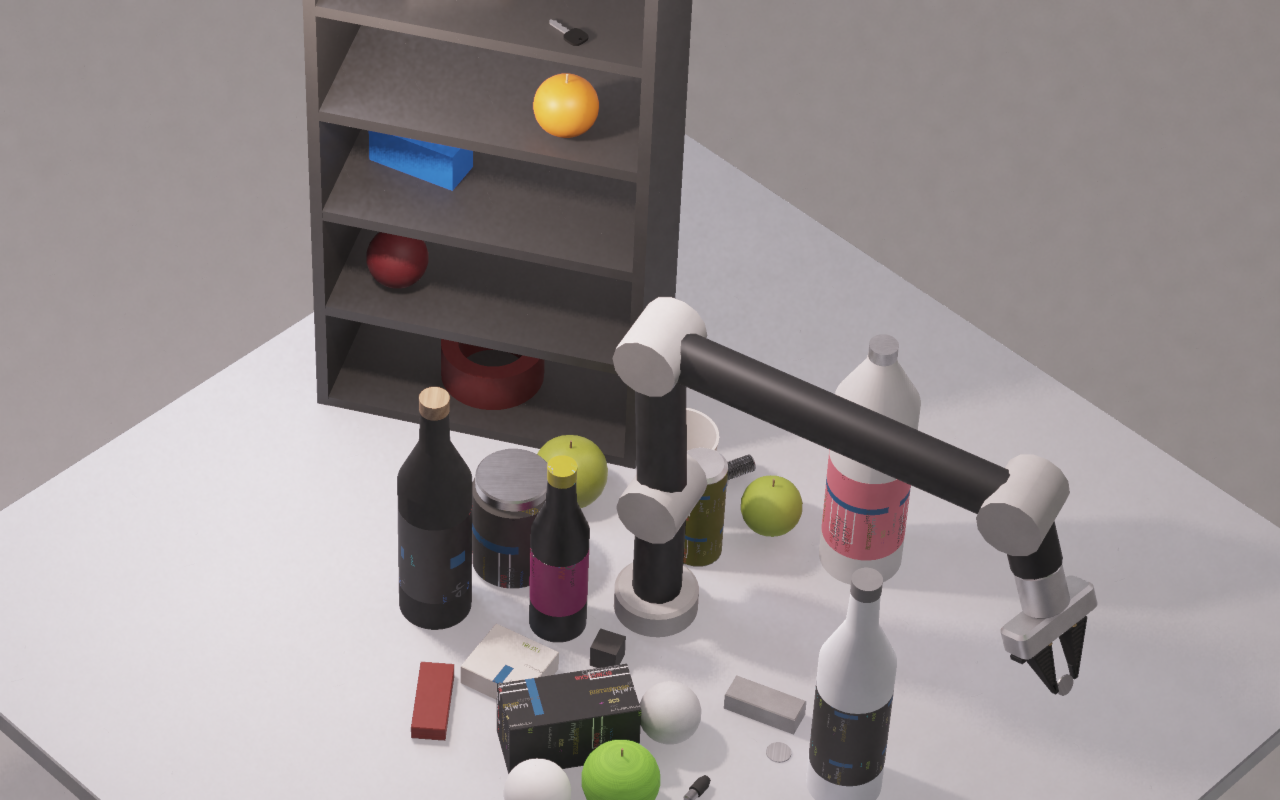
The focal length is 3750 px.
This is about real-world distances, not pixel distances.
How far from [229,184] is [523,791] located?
2173mm

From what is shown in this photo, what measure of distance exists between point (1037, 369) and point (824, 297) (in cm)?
25.9

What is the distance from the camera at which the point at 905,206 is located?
5.669 m

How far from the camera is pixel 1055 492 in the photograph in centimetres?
356.8

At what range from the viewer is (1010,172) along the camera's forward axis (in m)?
5.733

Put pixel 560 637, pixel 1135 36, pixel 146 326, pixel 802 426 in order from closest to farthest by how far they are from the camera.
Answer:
pixel 802 426
pixel 560 637
pixel 146 326
pixel 1135 36

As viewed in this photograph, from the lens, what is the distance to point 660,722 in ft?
12.275

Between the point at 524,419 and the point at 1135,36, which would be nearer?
the point at 524,419

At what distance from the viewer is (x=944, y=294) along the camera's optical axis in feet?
18.155

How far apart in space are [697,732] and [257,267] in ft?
6.271

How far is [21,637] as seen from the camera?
3854 mm

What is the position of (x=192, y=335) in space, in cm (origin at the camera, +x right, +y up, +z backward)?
(-64.6, 9.3, -541.6)

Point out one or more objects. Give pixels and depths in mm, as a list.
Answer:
- key (571,34): 3693 mm
- box (506,661): 3818 mm

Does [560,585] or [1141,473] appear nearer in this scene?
[560,585]

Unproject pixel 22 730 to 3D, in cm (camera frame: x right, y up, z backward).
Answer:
(-62.0, -33.2, -376.6)

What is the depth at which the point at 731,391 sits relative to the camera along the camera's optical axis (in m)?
3.616

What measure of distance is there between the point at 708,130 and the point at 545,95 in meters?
2.031

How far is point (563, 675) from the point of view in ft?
12.291
